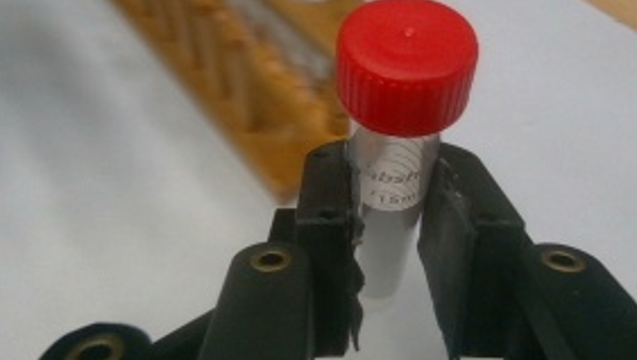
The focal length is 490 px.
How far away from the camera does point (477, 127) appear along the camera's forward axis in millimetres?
293

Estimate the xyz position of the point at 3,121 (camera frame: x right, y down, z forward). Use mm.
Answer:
(-179, -34, 285)

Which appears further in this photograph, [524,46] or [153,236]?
[524,46]

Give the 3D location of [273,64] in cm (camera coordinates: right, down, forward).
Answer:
(-2.7, -7.0, 29.6)

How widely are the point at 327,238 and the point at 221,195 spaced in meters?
0.192

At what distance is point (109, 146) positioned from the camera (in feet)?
0.910

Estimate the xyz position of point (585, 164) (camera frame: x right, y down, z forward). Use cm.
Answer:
(15.6, -0.9, 27.9)

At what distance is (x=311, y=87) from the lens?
276 mm

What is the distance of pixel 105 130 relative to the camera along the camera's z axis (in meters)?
0.284

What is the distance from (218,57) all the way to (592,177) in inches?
8.58

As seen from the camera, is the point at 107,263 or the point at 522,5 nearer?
the point at 107,263

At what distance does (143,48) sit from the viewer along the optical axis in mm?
326

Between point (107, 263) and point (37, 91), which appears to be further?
point (37, 91)

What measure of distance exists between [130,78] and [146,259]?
129mm

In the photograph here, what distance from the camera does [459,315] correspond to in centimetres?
8.0

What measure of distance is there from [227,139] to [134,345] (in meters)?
0.220

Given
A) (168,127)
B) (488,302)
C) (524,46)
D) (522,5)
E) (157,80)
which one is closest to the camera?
(488,302)

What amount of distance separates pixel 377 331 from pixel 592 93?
0.713 ft

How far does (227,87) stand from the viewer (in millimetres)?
275

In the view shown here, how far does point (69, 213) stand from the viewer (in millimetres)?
252

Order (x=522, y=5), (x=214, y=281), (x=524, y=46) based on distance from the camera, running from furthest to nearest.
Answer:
(x=522, y=5), (x=524, y=46), (x=214, y=281)

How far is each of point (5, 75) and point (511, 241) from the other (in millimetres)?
329

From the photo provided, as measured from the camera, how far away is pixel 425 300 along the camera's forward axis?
0.756 feet
